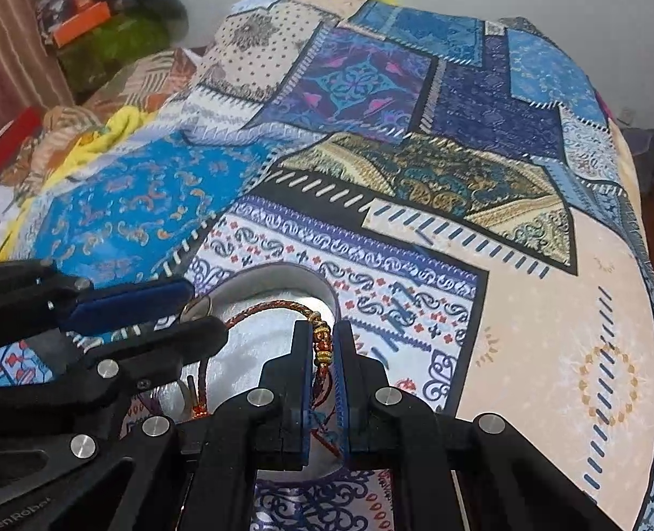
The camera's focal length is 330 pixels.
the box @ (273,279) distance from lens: 15.6 centimetres.
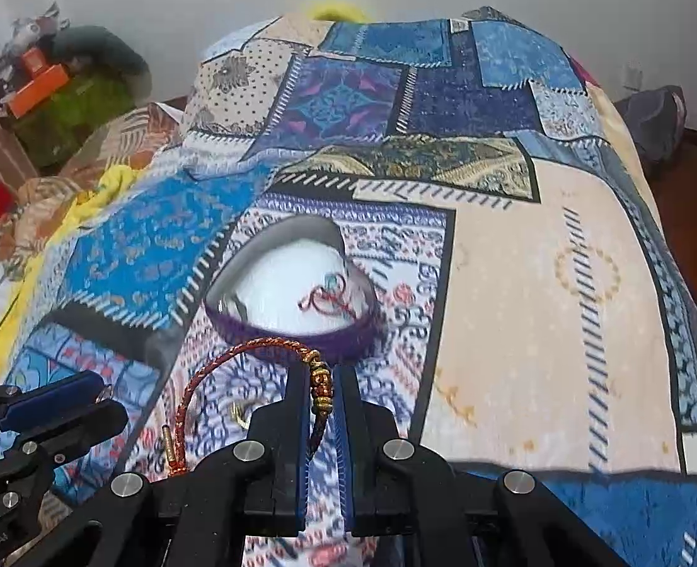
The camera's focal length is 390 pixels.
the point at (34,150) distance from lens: 127.8 centimetres.
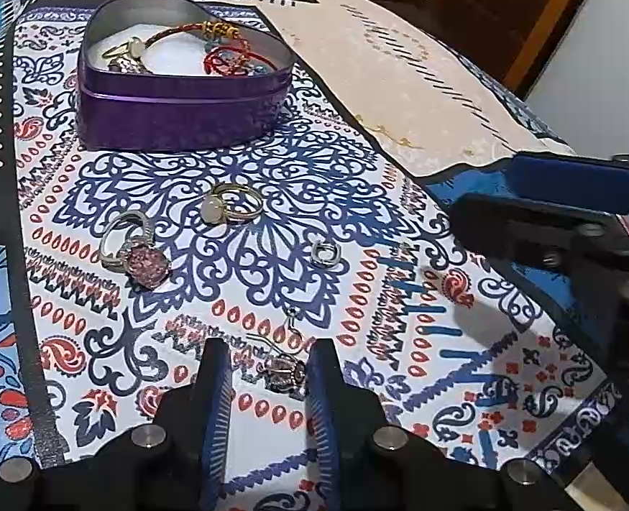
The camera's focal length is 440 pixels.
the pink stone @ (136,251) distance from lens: 13.4 centimetres.
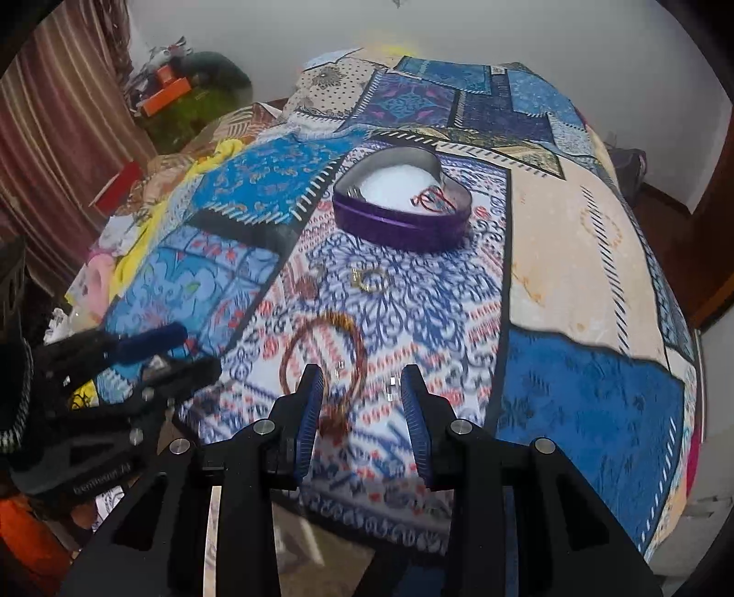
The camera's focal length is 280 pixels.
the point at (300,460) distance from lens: 6.6 centimetres.
